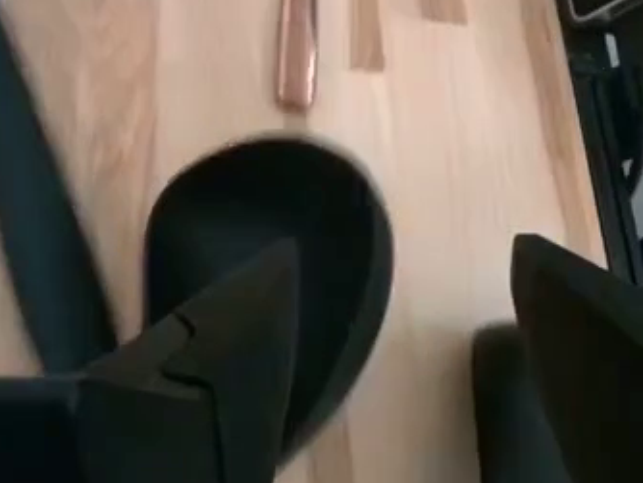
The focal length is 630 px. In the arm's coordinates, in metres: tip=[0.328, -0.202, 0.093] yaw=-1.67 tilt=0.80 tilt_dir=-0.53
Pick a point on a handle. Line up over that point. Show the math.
Handle: at (299, 39)
Where the gripper would land: (259, 327)
Offset right in the picture ≈ 0.009 m
Offset up in the picture ≈ 0.106 m
Picture right, in the arm's axes = (cos(yaw), sin(yaw)) = (cos(-1.67), sin(-1.67)) = (-0.099, -0.995)
Picture up, in the arm's axes = (-sin(yaw), cos(yaw)) = (0.995, -0.099)
Move = offset right * picture right + offset up * picture up = 0.009 * (-0.099, -0.995) + 0.106 * (0.995, -0.099) = (0.105, -0.019) m
New position = tip + move = (0.328, -0.202) + (0.105, -0.019) = (0.433, -0.221) m
Distance to move = sqrt(0.105^2 + (-0.019)^2) = 0.107 m
Already lined up (within 0.02 m)? 0.107 >= 0.02, so no
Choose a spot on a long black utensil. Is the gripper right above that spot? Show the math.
Long black utensil: at (51, 264)
Where the gripper would land: (259, 327)
Offset right in the picture ≈ -0.064 m
Offset up in the picture ≈ 0.015 m
Picture right, in the arm's axes = (cos(yaw), sin(yaw)) = (cos(-1.67), sin(-1.67)) = (-0.099, -0.995)
Picture up, in the arm's axes = (-sin(yaw), cos(yaw)) = (0.995, -0.099)
Move = offset right * picture right + offset up * picture up = -0.064 * (-0.099, -0.995) + 0.015 * (0.995, -0.099) = (0.021, 0.062) m
New position = tip + move = (0.328, -0.202) + (0.021, 0.062) = (0.349, -0.140) m
Distance to move = sqrt(0.021^2 + 0.062^2) = 0.065 m
Lined up (within 0.02 m)? 0.065 >= 0.02, so no
